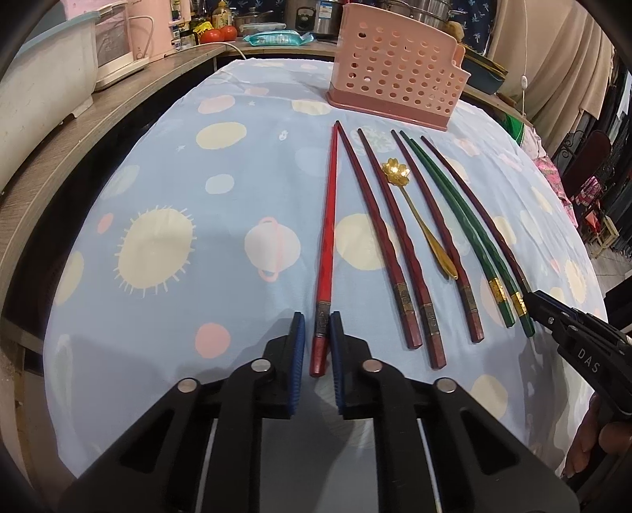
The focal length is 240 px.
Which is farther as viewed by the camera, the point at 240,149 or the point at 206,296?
the point at 240,149

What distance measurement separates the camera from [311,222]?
0.530ft

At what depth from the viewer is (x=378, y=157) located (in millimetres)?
215

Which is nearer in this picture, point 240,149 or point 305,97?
point 240,149

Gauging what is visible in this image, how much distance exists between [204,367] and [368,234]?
0.429 ft

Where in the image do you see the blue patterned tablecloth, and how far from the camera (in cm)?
(166,205), 15.6 cm

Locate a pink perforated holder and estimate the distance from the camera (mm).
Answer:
[395,91], 245 mm

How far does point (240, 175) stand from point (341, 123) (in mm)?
138

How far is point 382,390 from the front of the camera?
2.56 inches

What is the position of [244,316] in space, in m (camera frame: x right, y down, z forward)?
(-0.038, 0.032, 0.122)

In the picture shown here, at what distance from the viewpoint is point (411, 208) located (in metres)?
0.183

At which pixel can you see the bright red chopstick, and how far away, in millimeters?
(328, 221), 162 millimeters

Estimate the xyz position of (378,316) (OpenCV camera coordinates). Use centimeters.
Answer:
(3.5, 3.4, 13.2)

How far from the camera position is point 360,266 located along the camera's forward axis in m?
0.148

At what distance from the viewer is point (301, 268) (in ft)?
0.467

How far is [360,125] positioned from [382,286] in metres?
0.198

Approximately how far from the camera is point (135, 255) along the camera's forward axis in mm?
131

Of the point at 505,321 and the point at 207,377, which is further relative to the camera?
the point at 505,321

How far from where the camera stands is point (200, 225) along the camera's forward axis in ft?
0.491

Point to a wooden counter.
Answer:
[79, 126]

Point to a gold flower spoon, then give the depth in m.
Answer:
[419,221], 0.176 m

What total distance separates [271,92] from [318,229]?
244 millimetres
